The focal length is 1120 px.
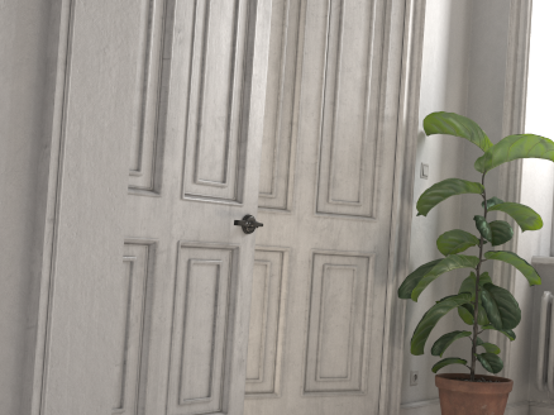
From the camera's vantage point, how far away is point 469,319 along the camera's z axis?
5.76 m

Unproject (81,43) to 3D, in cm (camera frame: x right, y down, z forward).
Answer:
(-64, -55, 387)

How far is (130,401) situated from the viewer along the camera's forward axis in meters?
4.17

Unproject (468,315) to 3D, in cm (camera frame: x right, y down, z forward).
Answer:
(100, 56, 577)

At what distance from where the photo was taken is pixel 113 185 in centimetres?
401

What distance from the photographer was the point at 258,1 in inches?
184

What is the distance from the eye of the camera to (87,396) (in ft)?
12.9

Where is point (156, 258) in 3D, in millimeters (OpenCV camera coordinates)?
(-439, 189, 4215)

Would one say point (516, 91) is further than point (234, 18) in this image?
Yes

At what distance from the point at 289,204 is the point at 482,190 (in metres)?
1.01

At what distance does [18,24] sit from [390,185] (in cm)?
240

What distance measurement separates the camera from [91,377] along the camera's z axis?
3.95m

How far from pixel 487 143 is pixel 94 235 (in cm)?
237

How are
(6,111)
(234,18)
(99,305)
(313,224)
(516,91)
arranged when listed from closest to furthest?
(6,111) < (99,305) < (234,18) < (313,224) < (516,91)

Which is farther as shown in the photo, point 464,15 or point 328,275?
point 464,15

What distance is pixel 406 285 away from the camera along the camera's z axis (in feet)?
17.9

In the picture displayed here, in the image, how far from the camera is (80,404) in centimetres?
392

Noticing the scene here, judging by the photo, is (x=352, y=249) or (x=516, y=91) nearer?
(x=352, y=249)

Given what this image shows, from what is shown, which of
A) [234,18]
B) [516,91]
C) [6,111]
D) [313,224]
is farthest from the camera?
[516,91]

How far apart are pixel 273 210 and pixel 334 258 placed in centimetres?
42

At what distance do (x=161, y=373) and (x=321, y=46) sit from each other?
73.9 inches

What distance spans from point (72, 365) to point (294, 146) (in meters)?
1.79

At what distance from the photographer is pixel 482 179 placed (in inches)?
218
